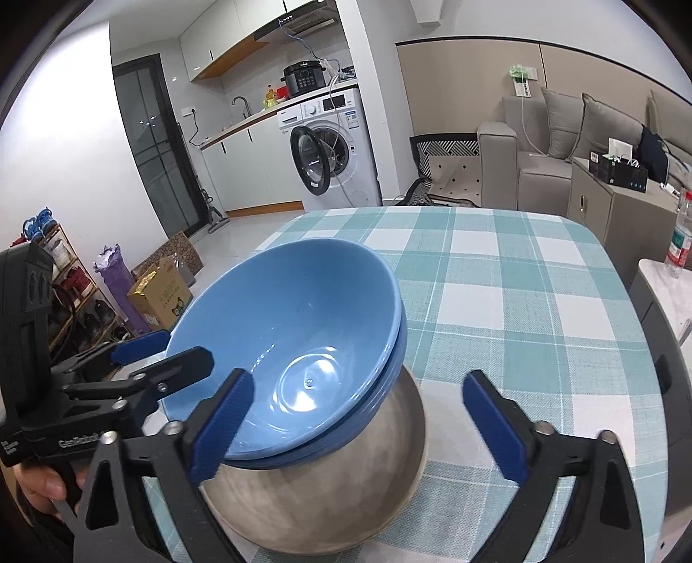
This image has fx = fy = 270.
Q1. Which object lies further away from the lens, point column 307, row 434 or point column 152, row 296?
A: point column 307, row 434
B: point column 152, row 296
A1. B

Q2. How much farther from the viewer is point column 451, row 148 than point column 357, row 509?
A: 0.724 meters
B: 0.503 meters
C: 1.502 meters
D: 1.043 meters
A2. C

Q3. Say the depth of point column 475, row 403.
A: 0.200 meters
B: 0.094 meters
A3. B

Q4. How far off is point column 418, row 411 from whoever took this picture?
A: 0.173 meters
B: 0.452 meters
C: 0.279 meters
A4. A

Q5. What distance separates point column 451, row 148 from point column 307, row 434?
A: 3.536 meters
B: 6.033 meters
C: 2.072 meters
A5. C

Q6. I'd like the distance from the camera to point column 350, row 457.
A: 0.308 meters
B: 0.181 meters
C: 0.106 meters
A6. B

